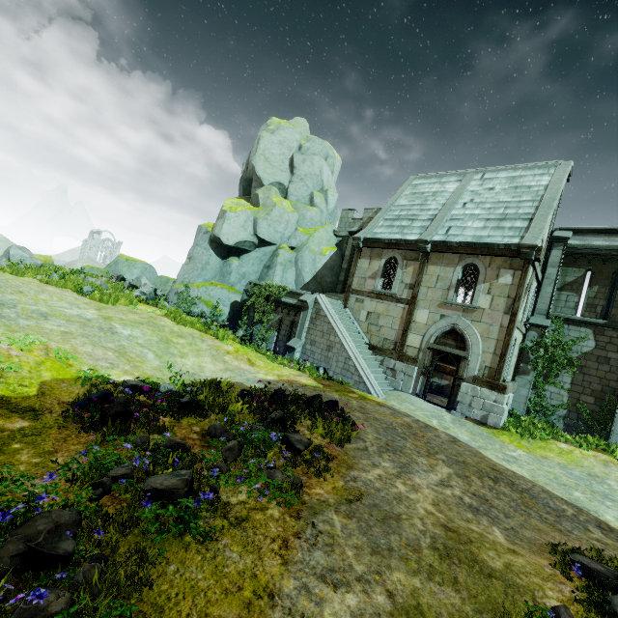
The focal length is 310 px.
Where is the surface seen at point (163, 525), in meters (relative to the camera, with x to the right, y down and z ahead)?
(-1.65, 2.46, 3.50)

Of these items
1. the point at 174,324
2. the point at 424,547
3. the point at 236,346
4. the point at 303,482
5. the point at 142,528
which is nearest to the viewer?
the point at 142,528

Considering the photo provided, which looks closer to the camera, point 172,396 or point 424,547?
point 424,547

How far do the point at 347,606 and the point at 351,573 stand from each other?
0.46 metres

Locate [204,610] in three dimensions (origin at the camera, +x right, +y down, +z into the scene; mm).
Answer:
(-954, 2748, 2814)

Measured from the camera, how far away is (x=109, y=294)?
13156mm

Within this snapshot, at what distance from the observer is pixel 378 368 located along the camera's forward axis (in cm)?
1541

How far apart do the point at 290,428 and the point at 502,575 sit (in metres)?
4.42

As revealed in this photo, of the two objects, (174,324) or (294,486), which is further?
(174,324)

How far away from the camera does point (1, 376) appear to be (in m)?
5.45

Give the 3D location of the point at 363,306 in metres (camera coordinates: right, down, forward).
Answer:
(3.06, -0.14, 17.31)

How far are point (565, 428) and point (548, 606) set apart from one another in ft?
45.1

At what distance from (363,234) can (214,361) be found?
10.9m

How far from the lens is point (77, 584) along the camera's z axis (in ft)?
8.74

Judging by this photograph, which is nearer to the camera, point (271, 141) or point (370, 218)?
point (370, 218)

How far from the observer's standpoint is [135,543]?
3320 mm

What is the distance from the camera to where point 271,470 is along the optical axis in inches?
204

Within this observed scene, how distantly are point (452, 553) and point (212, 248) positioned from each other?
20950 millimetres

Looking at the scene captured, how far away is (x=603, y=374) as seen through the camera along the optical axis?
1402 cm

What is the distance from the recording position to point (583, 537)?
6148 mm

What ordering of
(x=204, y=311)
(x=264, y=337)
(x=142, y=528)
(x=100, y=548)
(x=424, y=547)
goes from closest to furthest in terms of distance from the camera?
(x=100, y=548) < (x=142, y=528) < (x=424, y=547) < (x=264, y=337) < (x=204, y=311)

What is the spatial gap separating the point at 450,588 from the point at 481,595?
0.40m

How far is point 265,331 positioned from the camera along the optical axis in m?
18.3
